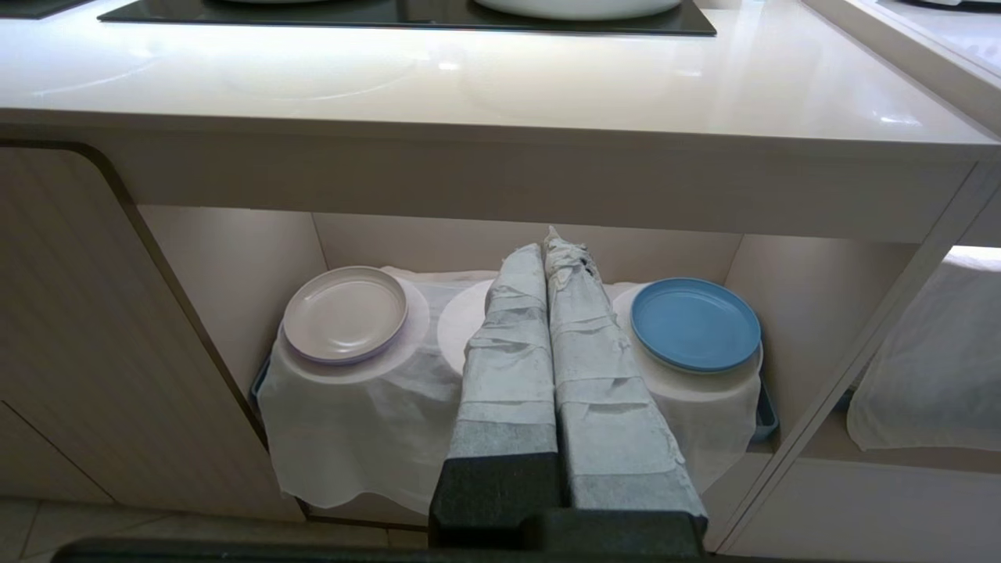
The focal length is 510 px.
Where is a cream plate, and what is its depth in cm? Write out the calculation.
Location: (344, 313)
Edges: (283, 315), (407, 315)
Size in pixels = 407 - 283 = 124 px
Real size ≈ 19.2 cm
Depth = focal length * real size / size in pixels = 510 * 19.2 / 124 = 79.0 cm
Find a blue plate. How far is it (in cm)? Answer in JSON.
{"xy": [693, 321], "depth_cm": 80.1}
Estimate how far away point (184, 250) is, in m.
0.600
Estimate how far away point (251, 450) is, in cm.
82.8
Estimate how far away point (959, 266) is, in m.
0.594
